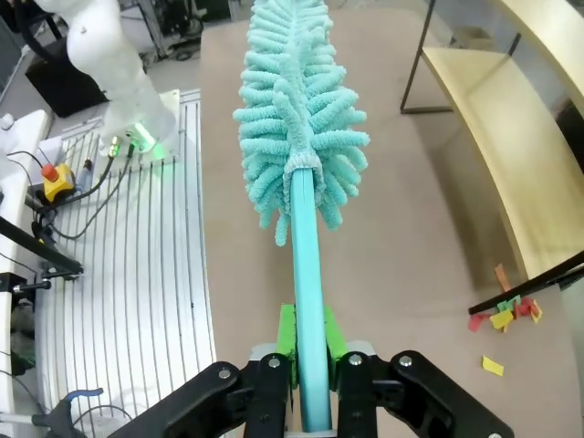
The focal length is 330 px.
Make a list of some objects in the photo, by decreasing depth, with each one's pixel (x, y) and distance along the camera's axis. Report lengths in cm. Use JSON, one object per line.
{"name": "black box", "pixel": [67, 89], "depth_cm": 169.6}
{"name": "orange paper piece", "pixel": [500, 273], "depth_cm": 46.2}
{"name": "red paper piece", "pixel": [475, 320], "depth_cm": 43.8}
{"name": "green paper piece", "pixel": [508, 305], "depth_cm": 43.6}
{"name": "yellow paper piece", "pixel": [499, 320], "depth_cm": 43.0}
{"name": "yellow paper piece", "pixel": [488, 364], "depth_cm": 40.7}
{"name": "wooden shelf", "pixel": [537, 177], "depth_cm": 35.1}

